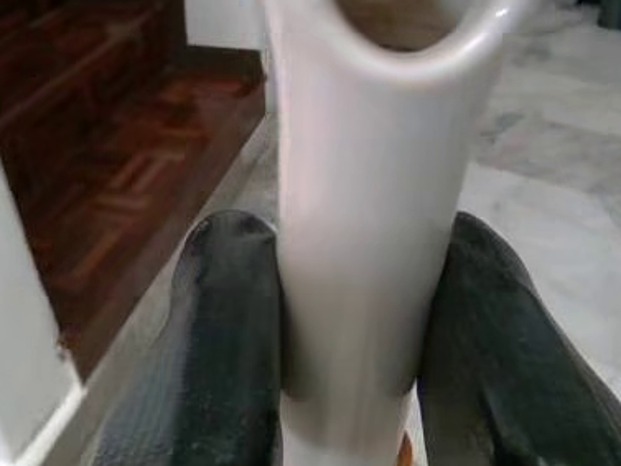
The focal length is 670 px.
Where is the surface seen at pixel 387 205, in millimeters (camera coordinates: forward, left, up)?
(69, -8, 3)

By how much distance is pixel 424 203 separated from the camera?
7.1 cm

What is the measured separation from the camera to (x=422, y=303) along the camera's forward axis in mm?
83

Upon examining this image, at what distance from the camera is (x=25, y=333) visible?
79.9 centimetres

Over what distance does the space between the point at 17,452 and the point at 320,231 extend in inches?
34.65

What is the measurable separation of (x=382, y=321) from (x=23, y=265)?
77.4 cm

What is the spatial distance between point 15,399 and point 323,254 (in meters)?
0.83

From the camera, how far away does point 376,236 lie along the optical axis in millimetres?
71

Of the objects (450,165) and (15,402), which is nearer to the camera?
(450,165)

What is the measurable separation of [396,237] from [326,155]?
0.041 feet

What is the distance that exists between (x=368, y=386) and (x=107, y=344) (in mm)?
939

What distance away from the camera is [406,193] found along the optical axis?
0.224 feet

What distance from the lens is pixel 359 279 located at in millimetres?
75

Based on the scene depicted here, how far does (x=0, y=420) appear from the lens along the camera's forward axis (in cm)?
78.5

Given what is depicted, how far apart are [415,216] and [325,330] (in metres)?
0.02

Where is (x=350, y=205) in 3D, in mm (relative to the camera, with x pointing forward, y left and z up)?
(69, -4, 3)

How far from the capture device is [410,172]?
6.7cm

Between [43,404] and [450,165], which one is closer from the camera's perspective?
[450,165]

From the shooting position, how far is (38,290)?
0.81 meters

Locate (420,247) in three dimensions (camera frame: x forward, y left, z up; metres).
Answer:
(0.075, -0.012, -0.002)
